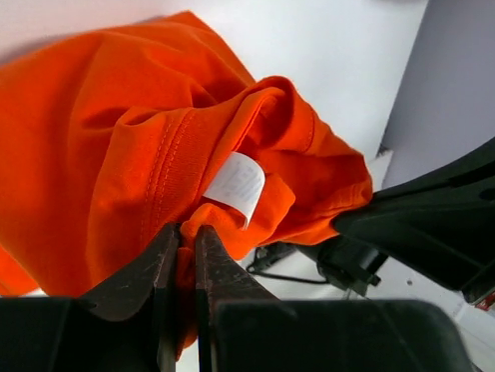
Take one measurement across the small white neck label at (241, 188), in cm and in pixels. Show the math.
Real size ~ 2.0 cm
Edge pixels: (219, 171), (258, 200)
Apparent size = sqrt((258 - 219)**2 + (200 - 171)**2) = 49 px
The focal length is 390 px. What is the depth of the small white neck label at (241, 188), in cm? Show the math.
Distance = focal length * real size / apparent size = 390 * 2.0 / 49 = 15.9 cm
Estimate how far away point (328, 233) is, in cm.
24.3
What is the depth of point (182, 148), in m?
0.165
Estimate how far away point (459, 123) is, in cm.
66.4
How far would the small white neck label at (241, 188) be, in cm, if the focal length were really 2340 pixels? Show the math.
Distance = focal length * real size / apparent size = 2340 * 2.0 / 49 = 95.5 cm
